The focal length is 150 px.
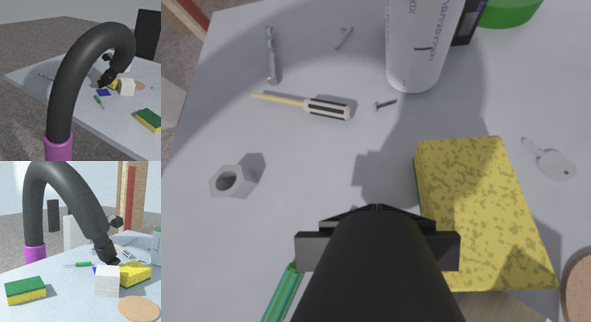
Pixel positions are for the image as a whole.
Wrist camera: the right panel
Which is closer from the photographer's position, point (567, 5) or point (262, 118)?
point (262, 118)

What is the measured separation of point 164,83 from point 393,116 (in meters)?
1.82

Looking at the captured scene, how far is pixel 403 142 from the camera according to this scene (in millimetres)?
167

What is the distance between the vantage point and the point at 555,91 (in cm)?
17.6

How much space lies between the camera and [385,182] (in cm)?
15.2

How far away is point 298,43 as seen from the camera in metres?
0.24

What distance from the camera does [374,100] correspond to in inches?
7.52

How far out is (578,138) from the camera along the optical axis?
0.15m

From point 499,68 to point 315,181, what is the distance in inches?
10.31

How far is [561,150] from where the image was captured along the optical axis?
151 millimetres

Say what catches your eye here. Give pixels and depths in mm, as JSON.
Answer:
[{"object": "can", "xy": [418, 41], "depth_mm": 132}, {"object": "sponge", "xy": [482, 215], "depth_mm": 102}, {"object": "bolt", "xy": [383, 105], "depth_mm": 180}, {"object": "nut", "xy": [227, 180], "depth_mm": 159}, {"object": "screwdriver", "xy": [314, 106], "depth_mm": 172}, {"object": "hex key", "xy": [344, 35], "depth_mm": 235}]

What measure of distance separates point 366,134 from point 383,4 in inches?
10.34

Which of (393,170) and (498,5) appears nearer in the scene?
(393,170)

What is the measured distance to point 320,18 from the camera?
0.873 ft

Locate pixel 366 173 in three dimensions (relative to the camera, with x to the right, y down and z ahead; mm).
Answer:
(-10, 13, 157)

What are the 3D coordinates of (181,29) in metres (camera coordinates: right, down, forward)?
(-1.869, -1.272, 1.476)

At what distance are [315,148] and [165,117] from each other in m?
1.63

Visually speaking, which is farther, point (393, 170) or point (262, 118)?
point (262, 118)
